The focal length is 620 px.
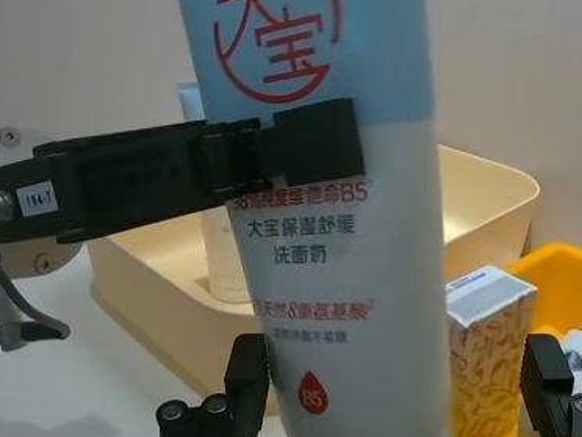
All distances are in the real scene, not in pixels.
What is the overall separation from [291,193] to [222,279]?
34.6cm

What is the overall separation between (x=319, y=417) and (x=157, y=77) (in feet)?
2.367

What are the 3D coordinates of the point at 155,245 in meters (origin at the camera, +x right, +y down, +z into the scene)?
(-0.116, 0.023, 0.548)

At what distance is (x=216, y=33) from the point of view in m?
0.151

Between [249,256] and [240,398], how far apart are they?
37 millimetres

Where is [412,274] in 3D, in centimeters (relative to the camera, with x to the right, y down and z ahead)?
(3.1, 1.4, 15.2)

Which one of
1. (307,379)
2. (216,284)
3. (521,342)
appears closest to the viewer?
(307,379)

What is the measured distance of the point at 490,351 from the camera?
1.032 feet

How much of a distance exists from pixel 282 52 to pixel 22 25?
66.0 centimetres

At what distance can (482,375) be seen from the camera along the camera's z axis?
316 millimetres

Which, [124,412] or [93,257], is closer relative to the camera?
[124,412]

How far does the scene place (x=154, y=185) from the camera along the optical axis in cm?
14.8

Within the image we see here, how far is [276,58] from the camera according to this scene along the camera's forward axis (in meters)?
0.146

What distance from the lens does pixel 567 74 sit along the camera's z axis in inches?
19.43

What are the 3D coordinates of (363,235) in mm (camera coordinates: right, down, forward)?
(18, 4, 148)

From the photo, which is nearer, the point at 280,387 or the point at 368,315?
the point at 368,315

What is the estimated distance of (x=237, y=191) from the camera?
0.503ft

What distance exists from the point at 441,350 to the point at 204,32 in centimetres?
10.3

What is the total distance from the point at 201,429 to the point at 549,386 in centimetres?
8.7

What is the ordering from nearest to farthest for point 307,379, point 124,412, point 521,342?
point 307,379 < point 521,342 < point 124,412

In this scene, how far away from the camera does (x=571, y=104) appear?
49.6cm

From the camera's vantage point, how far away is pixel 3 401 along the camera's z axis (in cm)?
40.3

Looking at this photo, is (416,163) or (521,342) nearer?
(416,163)
